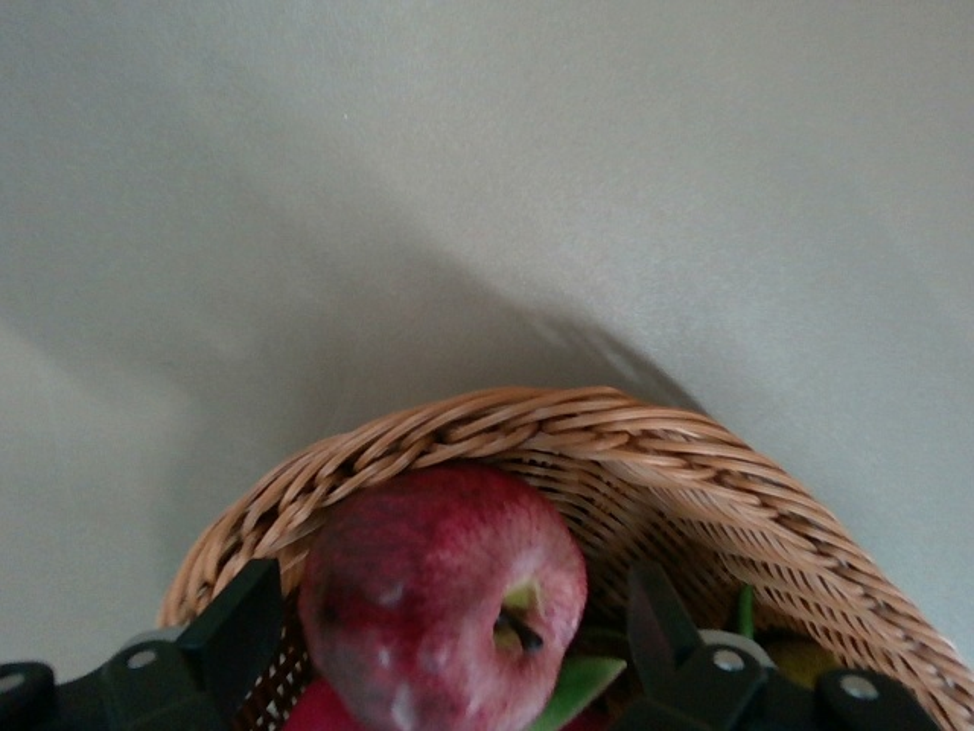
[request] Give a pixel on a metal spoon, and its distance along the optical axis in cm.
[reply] Not in view.
